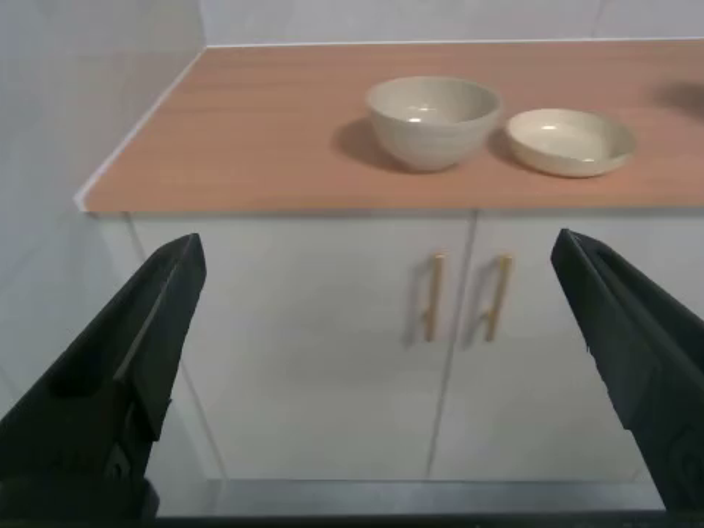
Operator: Depth reading at the spot at pixel (521,279)?
Robot: 0.527 m
Operator: the spot at pixel (305,462) further from lens than the spot at pixel (621,213)
Write 1 for yes and 0 for no.
Robot: 1
Operator: the depth at the spot at pixel (430,144)?
Robot: 0.473 m
